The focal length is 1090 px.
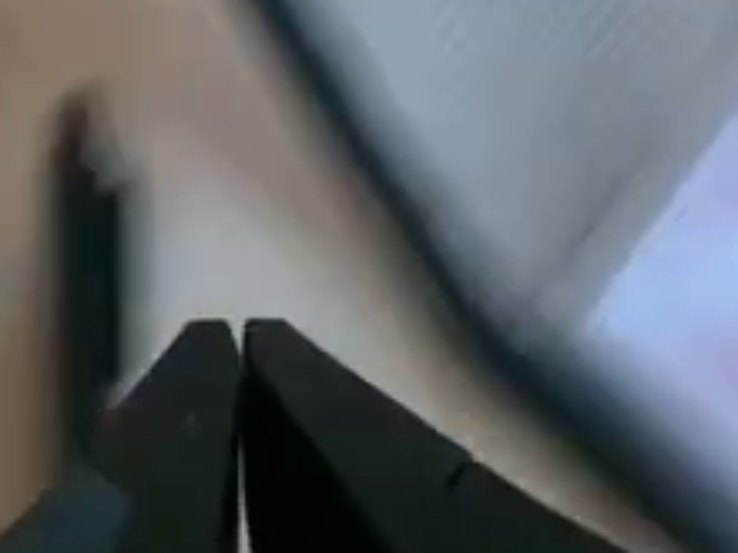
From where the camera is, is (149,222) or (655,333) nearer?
(149,222)

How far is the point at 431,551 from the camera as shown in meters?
0.066

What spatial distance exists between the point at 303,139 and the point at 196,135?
0.018 metres

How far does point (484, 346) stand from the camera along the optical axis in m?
0.188

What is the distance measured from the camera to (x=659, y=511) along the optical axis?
0.198 meters

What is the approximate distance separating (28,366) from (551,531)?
0.111m

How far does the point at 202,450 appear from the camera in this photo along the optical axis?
75 mm

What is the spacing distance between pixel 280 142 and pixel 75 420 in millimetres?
55

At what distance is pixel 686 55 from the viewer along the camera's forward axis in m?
0.204

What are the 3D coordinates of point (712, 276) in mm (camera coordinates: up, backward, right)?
(1, -203, 57)

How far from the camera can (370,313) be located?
0.596 feet

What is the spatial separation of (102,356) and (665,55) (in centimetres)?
11.2

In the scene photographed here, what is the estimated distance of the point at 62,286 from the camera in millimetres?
164

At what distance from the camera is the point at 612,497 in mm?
195

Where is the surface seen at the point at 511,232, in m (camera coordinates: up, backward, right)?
(0.008, -0.191, 0.023)

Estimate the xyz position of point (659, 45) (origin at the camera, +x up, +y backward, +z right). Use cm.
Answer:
(4.1, -20.2, 4.9)

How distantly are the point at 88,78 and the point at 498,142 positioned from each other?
70 millimetres

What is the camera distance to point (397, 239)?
0.603 ft
